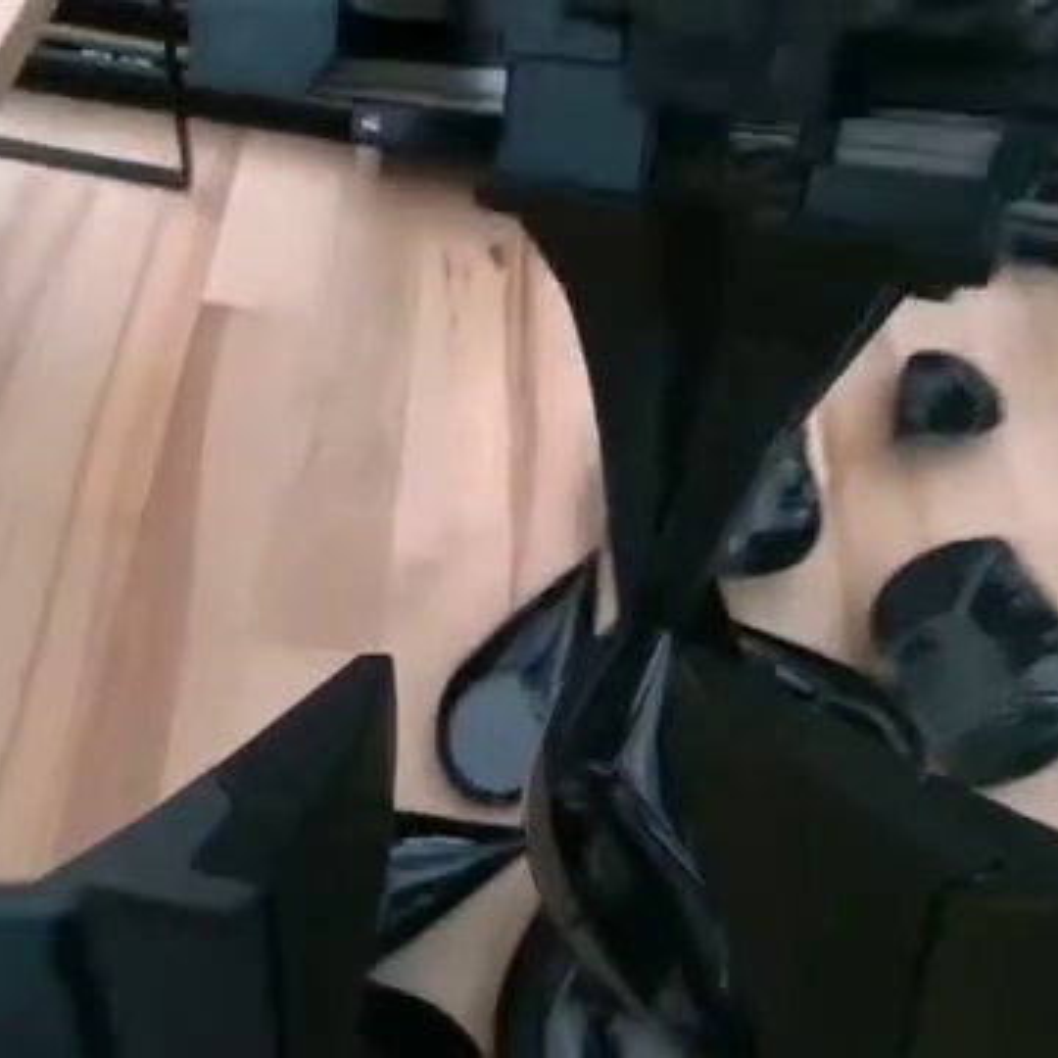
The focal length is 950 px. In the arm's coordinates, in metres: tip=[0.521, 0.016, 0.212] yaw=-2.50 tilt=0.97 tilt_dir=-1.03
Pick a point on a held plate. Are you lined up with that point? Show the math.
Held plate: pixel (601, 839)
Spot straight below the gripper: (399, 997)
Gap right in the picture ≈ 0.017 m
Gap up in the picture ≈ -0.003 m
Picture right, in the arm's axes = (cos(yaw), sin(yaw)) = (cos(-2.50), sin(-2.50)) = (-0.801, -0.598)
Picture up, in the arm's axes = (-sin(yaw), cos(yaw)) = (0.598, -0.801)
Move = gap right × picture right + gap up × picture up = 0.017 × (-0.801, -0.598) + (-0.003) × (0.598, -0.801) = (-0.015, -0.008) m
Target = tip + move = (0.521, 0.016) + (-0.015, -0.008) = (0.506, 0.008) m
Distance to move = √((-0.015)² + (-0.008)²) = 0.017 m
Lined up (within 0.02 m)? 0.017 < 0.02, so yes
